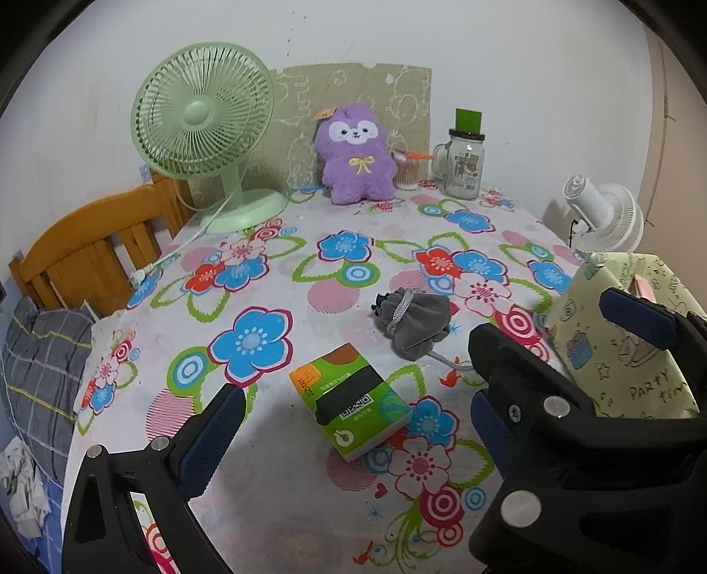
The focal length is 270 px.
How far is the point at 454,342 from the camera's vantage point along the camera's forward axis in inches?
8.96

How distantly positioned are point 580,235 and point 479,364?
79.9cm

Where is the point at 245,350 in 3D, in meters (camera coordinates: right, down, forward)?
(-0.100, 0.037, 0.229)

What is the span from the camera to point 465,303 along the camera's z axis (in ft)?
0.867

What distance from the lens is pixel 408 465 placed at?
15.4 centimetres

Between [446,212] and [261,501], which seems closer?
[261,501]

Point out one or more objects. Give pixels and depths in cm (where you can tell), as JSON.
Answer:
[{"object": "white fan", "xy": [606, 217]}, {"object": "grey drawstring pouch", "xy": [416, 322], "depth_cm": 20.6}, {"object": "yellow-green paper box", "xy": [619, 353]}, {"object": "flowered tablecloth", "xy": [265, 486], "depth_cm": 14.3}, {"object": "glass mug jar", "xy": [464, 164]}, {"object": "green tissue pack", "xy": [354, 400], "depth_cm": 16.5}]

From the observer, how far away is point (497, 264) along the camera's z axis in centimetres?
31.3

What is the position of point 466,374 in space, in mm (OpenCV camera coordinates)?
(88, 52, 202)

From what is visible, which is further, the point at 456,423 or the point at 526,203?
the point at 526,203

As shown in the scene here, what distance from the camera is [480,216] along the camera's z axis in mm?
425

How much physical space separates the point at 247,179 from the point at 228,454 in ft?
1.819

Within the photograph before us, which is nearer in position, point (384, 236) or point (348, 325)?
point (348, 325)

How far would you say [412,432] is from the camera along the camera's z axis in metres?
0.172

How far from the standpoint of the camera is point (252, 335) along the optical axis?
242mm

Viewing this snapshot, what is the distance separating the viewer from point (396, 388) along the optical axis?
0.198 meters

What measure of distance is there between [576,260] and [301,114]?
0.583 meters

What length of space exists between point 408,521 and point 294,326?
0.189 m
